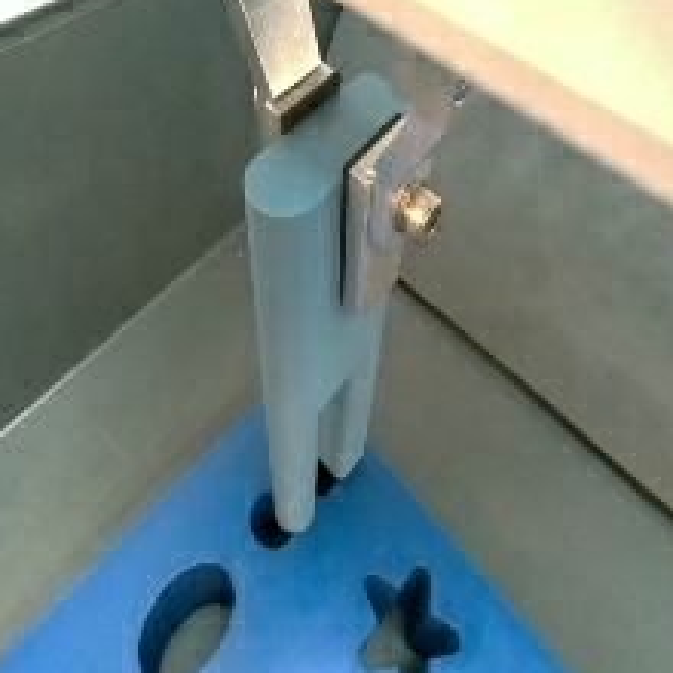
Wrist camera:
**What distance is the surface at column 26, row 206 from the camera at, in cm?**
about 26.1 centimetres

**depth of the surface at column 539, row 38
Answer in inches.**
about 2.7 inches

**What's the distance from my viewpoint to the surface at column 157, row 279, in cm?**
about 34.7 centimetres

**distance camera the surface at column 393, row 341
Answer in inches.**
about 14.1 inches

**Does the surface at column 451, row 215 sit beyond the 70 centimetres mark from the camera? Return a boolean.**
false

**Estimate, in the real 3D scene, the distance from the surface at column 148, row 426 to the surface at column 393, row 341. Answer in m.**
about 0.177 metres

